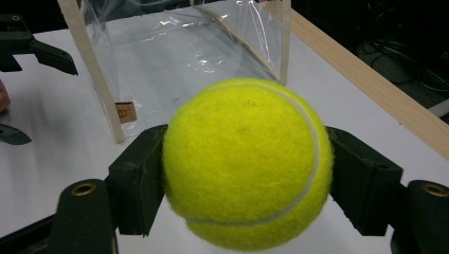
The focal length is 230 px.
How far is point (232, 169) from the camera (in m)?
0.070
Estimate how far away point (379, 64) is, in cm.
146.6
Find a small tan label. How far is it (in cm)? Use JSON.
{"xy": [125, 108], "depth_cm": 23.7}
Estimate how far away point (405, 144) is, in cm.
30.0
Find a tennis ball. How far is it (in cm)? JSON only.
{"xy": [248, 159], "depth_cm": 7.0}
